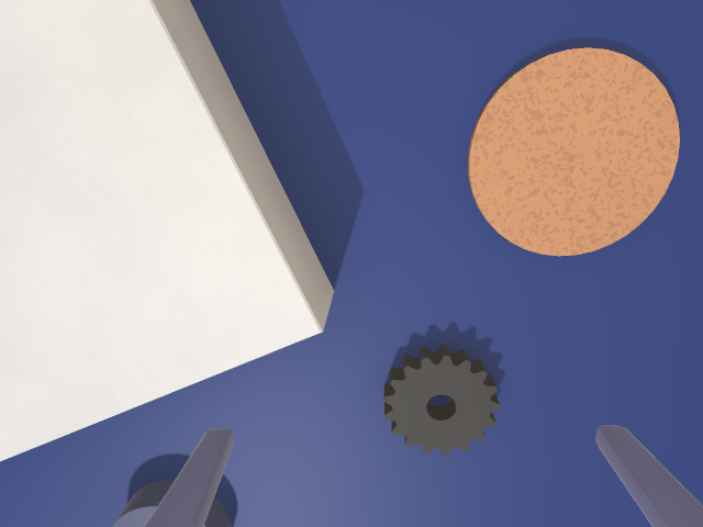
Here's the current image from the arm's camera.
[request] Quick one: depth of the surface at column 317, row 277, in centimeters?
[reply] 21.0 centimeters
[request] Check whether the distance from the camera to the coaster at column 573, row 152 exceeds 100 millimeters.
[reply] yep
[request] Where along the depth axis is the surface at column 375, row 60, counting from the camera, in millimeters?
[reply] 198 millimeters
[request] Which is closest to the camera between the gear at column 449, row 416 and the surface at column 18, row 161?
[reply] the surface at column 18, row 161
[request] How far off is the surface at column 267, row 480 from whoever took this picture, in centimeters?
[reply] 26.4 centimeters
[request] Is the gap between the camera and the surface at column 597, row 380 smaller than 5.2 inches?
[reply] nope
